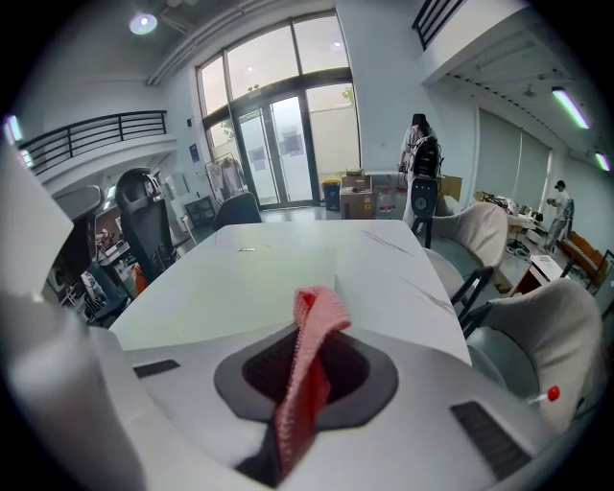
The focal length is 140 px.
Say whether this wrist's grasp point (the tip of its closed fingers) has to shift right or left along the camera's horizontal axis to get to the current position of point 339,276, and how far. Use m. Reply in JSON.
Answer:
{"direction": "right", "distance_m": 0.059}

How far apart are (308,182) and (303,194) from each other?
295 mm

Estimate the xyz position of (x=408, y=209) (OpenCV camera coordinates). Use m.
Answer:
(1.276, -0.517, 1.647)

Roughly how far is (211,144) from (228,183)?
4.507ft

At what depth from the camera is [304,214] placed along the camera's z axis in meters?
2.965

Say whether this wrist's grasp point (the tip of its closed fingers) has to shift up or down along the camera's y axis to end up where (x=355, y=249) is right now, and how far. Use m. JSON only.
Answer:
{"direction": "up", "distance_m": 0.051}

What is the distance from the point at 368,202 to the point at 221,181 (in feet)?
10.346

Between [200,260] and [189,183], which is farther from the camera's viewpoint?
[189,183]

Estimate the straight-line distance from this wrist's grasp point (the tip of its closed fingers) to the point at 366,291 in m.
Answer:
0.151

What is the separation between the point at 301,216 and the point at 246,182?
1730 mm

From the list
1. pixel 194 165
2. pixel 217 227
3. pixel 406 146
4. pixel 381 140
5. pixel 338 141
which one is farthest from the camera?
pixel 194 165

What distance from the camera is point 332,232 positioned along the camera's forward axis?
0.397 m

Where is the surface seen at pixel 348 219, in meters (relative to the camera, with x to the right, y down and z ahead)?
(0.607, -0.474, 2.223)

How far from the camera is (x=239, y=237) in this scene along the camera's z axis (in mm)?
465

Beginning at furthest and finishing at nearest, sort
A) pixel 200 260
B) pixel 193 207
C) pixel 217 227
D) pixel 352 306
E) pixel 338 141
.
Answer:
pixel 193 207, pixel 338 141, pixel 217 227, pixel 200 260, pixel 352 306

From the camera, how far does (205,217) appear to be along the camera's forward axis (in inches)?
140.98

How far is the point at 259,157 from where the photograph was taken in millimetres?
2878

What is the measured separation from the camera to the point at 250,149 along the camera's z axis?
2.791 m

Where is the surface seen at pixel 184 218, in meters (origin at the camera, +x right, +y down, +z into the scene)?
(-1.755, -0.433, 1.626)

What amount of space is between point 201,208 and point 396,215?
184.68 inches

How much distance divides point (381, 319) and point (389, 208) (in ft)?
7.812

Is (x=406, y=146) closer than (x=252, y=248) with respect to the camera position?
No

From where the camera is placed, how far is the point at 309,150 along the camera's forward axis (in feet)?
8.601

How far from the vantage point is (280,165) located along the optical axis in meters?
2.919

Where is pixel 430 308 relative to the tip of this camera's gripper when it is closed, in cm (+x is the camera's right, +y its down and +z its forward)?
(19.1, 3.8, 6.9)

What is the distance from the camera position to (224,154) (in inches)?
112.76

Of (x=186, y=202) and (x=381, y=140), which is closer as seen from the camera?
(x=381, y=140)
